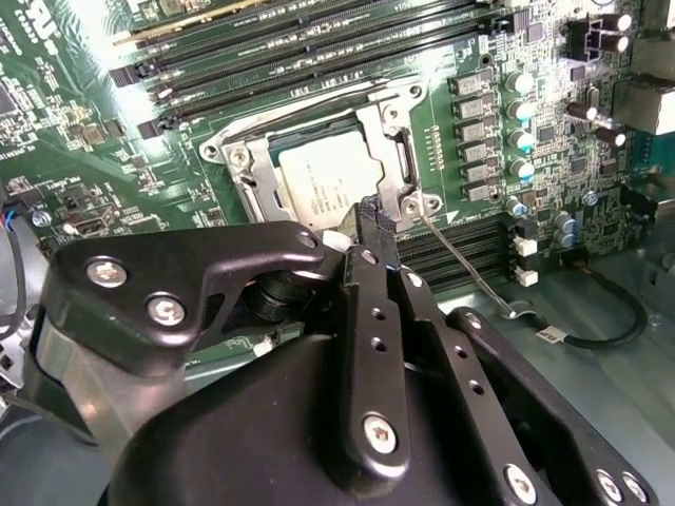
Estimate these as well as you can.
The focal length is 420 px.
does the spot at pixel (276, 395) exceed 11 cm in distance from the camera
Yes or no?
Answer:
no
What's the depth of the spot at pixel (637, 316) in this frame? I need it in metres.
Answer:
0.193 m
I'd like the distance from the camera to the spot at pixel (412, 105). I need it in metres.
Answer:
0.184 m
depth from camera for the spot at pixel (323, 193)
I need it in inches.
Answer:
7.7 in
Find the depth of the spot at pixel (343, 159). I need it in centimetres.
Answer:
18.7 cm
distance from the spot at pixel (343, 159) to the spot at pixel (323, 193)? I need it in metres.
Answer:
0.018 m
